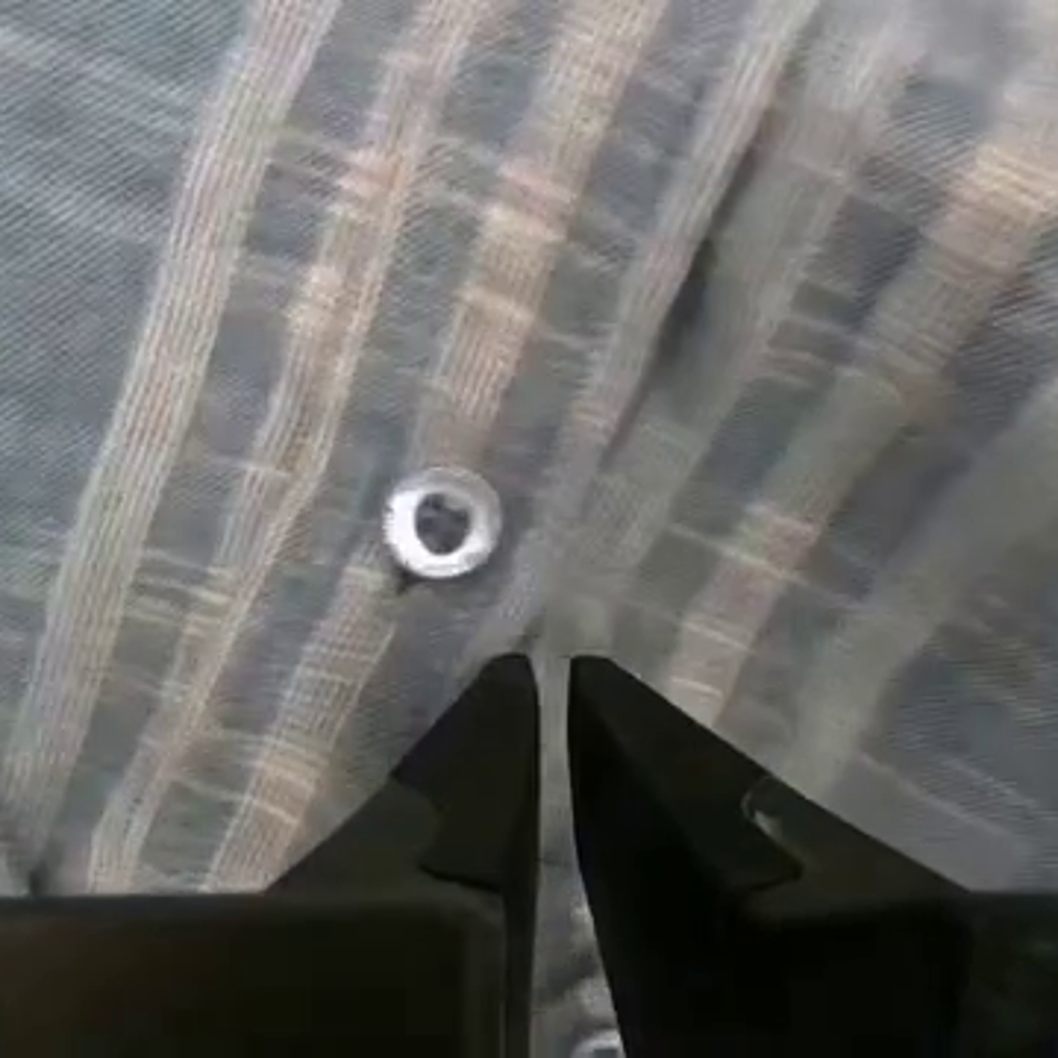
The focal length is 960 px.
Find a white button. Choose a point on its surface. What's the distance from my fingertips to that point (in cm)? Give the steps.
Where the fingertips would meet: pixel (549, 705), depth ≈ 11.0 cm
White button: pixel (442, 524), depth ≈ 10.9 cm
Forward = object depth − fingertip depth = 10.9 − 11.0 = -0.1 cm
Right of the fingertips ≈ -1.2 cm
Down from the fingertips ≈ -2.1 cm
Straight-line distance = √(forward² + right² + down²) = √((-0.1)² + (-1.2)² + (-2.1)²) = 2.4 cm
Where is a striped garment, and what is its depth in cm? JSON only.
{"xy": [868, 292], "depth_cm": 10.2}
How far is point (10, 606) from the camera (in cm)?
10.8
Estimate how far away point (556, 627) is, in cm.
11.2
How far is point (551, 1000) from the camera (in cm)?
11.6
